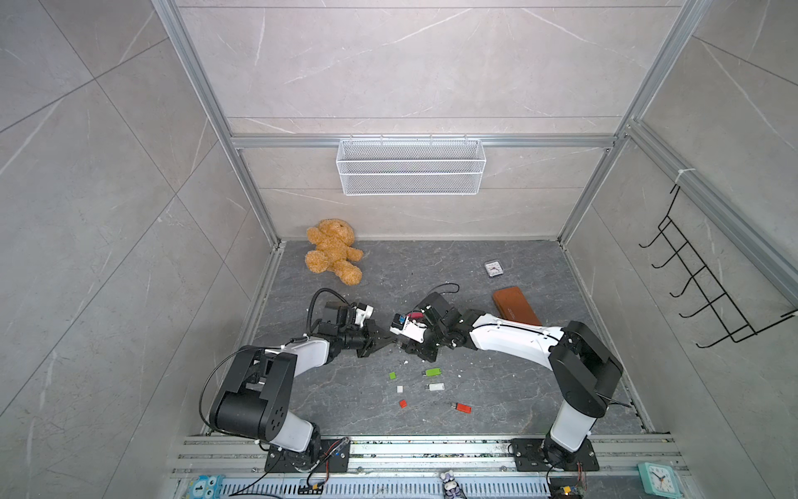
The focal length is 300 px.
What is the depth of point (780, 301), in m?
0.56
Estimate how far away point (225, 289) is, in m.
0.88
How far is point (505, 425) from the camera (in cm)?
79.9
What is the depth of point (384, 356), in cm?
92.1
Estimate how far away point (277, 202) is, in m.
1.13
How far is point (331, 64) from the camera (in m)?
0.78
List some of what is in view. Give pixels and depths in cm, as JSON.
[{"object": "brown teddy bear", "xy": [333, 238], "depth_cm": 111.3}, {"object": "white wire mesh basket", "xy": [359, 172], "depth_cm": 95.4}, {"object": "small square pink-white packet", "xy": [494, 268], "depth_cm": 111.2}, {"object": "small purple toy figure", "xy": [451, 489], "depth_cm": 68.3}, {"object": "black wire hook rack", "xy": [737, 329], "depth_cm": 59.2}, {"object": "red usb drive", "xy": [464, 408], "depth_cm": 82.1}]
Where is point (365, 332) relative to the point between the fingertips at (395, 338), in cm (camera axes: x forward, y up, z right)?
-5.9, 3.1, -7.9
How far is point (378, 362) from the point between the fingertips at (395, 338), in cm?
10.4
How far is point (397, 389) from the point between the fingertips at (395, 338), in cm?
14.1
